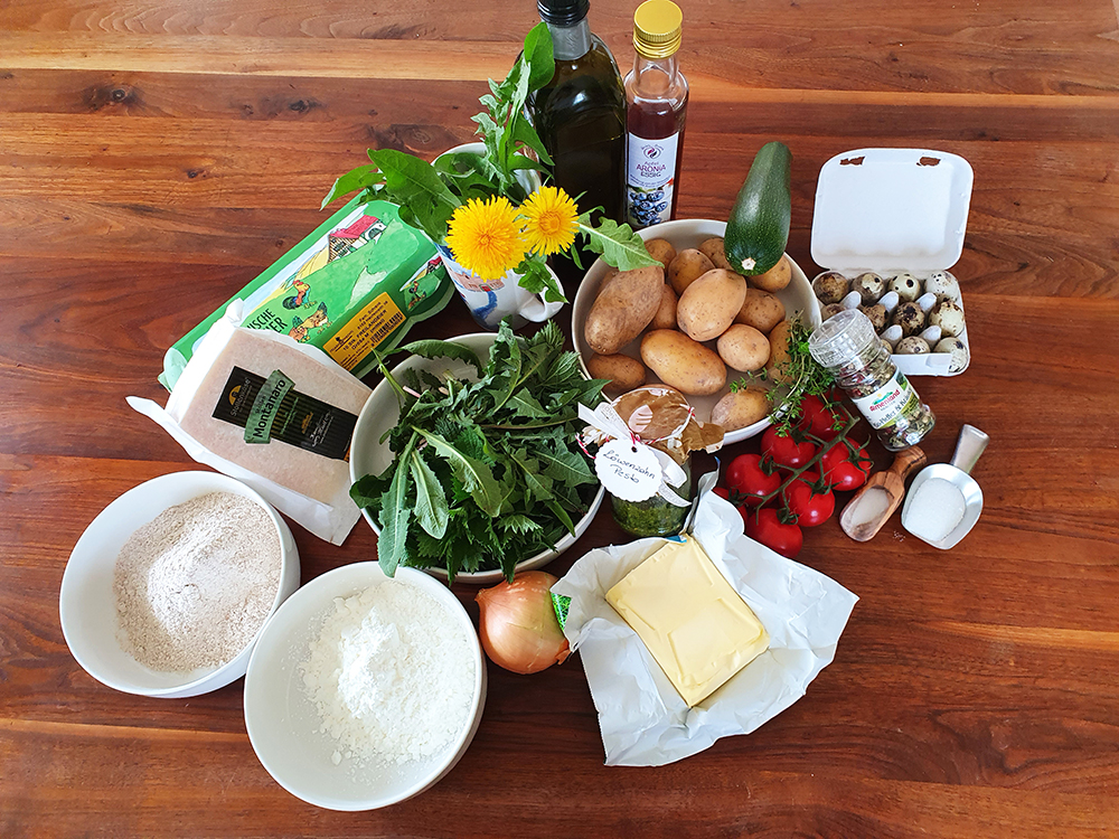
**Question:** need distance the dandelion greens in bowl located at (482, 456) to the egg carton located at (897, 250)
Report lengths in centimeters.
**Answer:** 38.9

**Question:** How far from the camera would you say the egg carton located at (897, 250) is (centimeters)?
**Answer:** 75.2

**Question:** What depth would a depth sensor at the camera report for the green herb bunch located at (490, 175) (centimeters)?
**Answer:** 62.3

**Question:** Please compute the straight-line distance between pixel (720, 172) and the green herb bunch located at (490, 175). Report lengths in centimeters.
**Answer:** 26.9

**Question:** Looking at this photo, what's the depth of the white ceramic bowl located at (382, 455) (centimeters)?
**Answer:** 72.3

